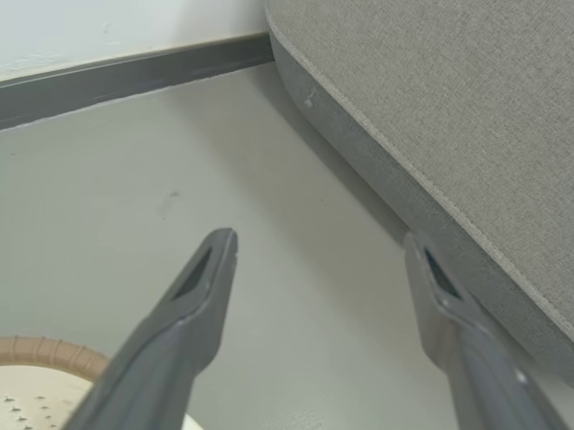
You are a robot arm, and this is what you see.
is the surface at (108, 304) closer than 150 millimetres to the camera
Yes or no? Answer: no
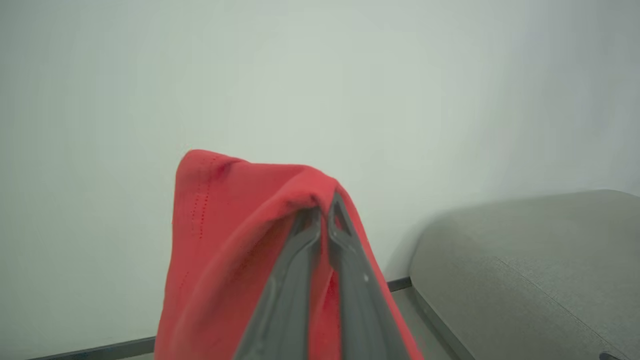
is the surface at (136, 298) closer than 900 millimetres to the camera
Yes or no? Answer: yes
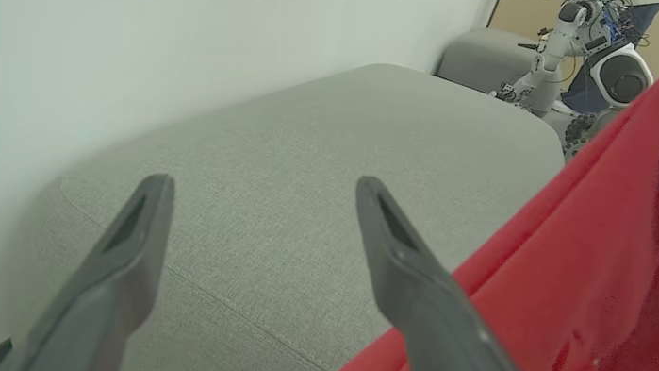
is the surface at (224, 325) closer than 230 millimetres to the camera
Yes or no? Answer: no
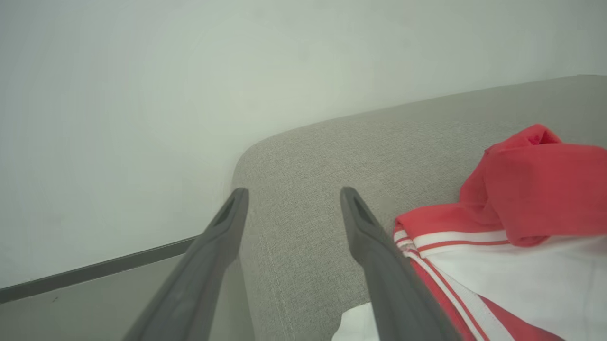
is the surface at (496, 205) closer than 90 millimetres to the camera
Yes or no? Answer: no
